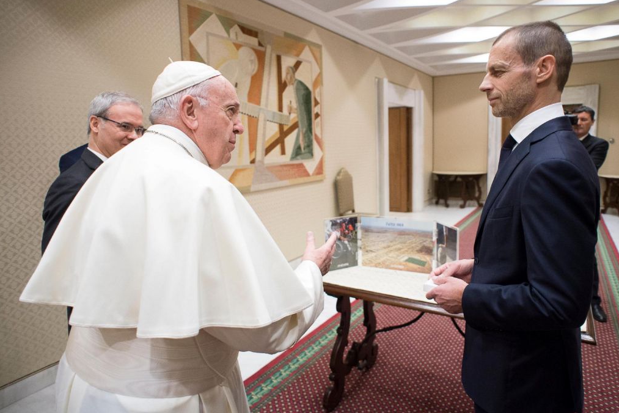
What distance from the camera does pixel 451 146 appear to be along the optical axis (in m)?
9.55

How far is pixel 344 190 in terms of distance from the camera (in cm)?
553

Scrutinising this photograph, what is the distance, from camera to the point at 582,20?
5578 mm

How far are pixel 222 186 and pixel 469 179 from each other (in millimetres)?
9079

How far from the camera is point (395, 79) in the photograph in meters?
7.40

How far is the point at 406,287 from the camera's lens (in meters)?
2.04

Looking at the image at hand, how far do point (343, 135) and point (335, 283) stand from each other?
391cm

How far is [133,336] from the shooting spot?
100cm

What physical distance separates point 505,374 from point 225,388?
82 centimetres

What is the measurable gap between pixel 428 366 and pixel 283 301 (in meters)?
2.13

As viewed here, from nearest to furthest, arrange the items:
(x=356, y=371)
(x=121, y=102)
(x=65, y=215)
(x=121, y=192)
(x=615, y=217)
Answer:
(x=121, y=192) → (x=65, y=215) → (x=121, y=102) → (x=356, y=371) → (x=615, y=217)

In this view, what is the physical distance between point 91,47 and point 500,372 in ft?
9.98

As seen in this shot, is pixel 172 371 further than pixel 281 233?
No

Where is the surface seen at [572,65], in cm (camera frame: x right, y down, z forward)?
(549, -293, 800)

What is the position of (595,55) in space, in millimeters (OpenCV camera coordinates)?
(5671, -2986, 7613)

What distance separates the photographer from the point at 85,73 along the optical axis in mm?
2657

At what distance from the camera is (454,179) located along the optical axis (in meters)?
9.46

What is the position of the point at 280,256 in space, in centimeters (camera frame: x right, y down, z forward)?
(-8, 14, 104)

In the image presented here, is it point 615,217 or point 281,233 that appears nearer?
point 281,233

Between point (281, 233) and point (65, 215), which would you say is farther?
point (281, 233)

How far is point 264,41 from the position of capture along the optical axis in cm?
410

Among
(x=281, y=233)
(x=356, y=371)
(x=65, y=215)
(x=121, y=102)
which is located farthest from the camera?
(x=281, y=233)

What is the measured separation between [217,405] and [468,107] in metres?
9.54
